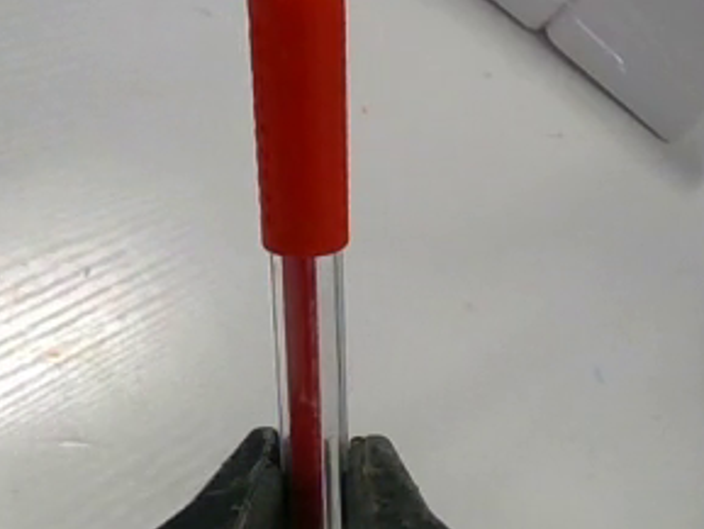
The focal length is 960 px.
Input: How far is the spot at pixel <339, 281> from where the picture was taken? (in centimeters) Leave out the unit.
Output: 11.5
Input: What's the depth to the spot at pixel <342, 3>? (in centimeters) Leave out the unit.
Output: 10.2
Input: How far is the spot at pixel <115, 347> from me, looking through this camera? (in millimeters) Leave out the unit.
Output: 291
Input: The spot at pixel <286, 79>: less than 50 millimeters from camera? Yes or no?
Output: no
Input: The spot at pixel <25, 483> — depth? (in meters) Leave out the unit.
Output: 0.257
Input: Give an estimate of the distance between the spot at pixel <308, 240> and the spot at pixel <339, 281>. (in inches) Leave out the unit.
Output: 0.3
